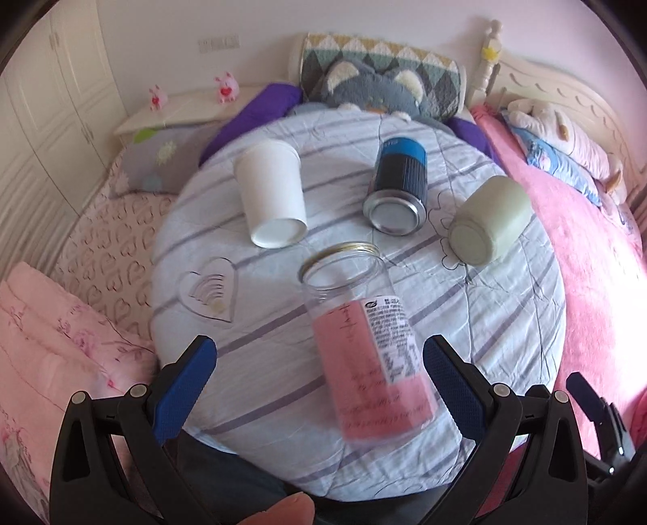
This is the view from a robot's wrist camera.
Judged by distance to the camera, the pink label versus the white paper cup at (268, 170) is closer.
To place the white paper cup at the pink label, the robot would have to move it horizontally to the right in the image.
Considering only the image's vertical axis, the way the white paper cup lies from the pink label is up.
